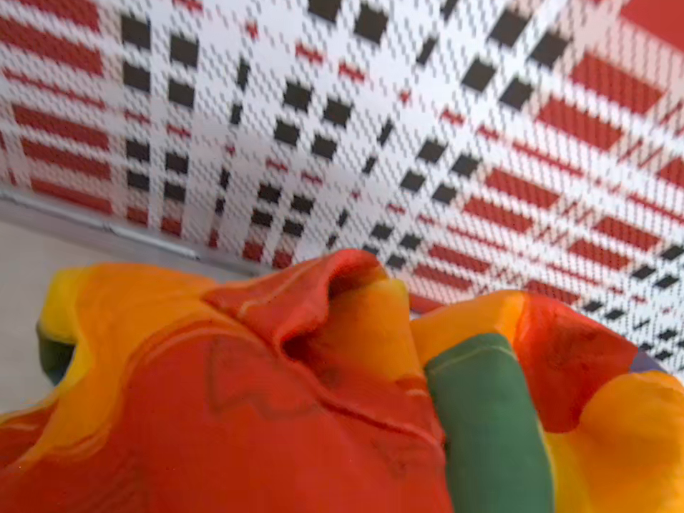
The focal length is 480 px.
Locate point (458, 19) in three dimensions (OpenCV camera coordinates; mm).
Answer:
(75, -136, 315)

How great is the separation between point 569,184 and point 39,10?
39.8 cm

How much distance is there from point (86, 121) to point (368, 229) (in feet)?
0.810

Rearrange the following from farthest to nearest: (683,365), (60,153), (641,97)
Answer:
(683,365)
(60,153)
(641,97)

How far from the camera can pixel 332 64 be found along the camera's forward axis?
0.350 meters

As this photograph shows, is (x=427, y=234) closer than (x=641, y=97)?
No

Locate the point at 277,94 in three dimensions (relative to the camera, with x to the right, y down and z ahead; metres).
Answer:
(-0.045, -0.108, 0.373)

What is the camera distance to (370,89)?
0.359 meters

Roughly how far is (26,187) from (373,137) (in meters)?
0.324

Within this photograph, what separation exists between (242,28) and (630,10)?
0.786 feet

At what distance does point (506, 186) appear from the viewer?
1.342 feet

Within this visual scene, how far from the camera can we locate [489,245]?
18.35 inches

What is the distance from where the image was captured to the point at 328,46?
341 mm

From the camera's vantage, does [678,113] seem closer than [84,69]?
Yes

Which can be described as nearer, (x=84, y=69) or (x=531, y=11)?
(x=531, y=11)

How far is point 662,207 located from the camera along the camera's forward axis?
40.0cm

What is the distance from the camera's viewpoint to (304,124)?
389 mm

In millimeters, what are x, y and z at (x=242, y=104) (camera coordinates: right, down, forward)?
(-72, -104, 383)

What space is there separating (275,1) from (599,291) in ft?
1.320

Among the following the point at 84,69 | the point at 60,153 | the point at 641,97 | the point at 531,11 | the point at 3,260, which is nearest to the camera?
the point at 531,11

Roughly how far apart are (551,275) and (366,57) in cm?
28.3

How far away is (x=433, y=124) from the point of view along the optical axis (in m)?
0.373

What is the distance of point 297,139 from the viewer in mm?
401
